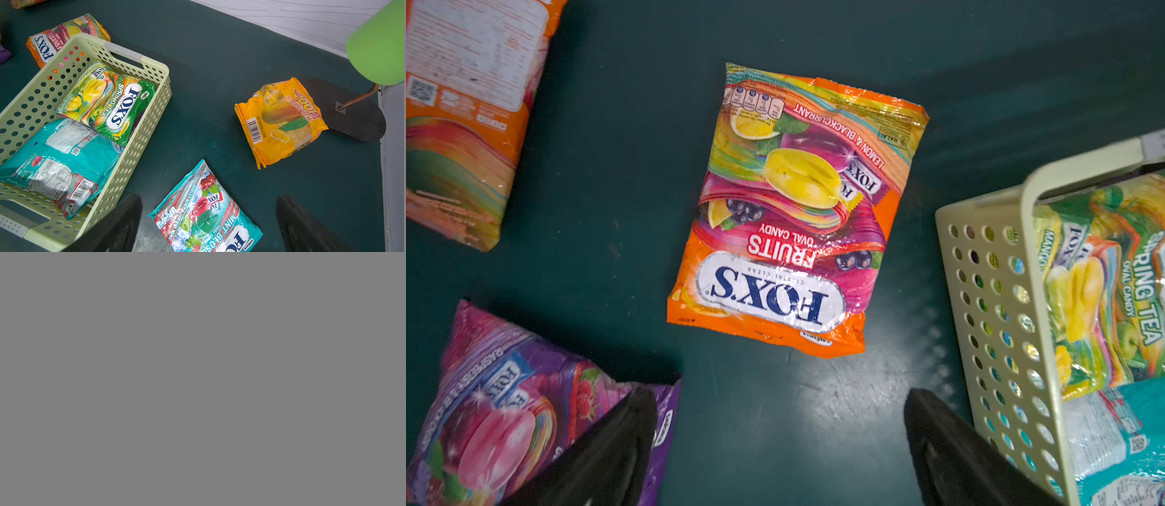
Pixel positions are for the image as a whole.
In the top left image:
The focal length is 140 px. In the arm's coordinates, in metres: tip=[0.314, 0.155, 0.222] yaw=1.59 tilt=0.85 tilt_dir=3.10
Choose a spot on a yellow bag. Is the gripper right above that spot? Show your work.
Yellow bag: pixel (279, 122)
Going straight down, the gripper lands at: (199, 191)
Offset right in the picture ≈ 0.162 m
Offset up in the picture ≈ 0.126 m
Picture right, in the arm's axes = (cos(yaw), sin(yaw)) = (cos(1.59), sin(1.59)) = (-0.019, 1.000)
Picture up, in the arm's axes = (-sin(yaw), cos(yaw)) = (-1.000, -0.019)
Move = offset right × picture right + offset up × picture up = 0.162 × (-0.019, 1.000) + 0.126 × (-1.000, -0.019) = (-0.129, 0.160) m
Target = tip + move = (0.314, 0.155) + (-0.129, 0.160) = (0.185, 0.315) m
Distance to move = √((-0.129)² + 0.160²) = 0.206 m
Lined up (within 0.02 m)? 0.206 ≥ 0.02, so no
